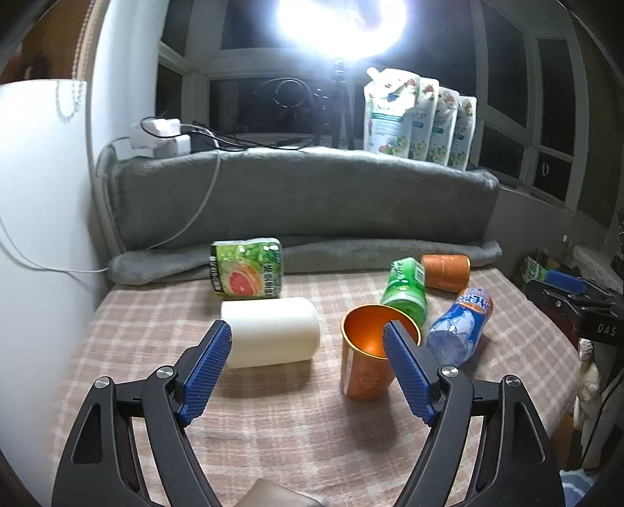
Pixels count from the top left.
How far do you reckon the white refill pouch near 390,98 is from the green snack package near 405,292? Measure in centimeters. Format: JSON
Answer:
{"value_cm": 44.1}
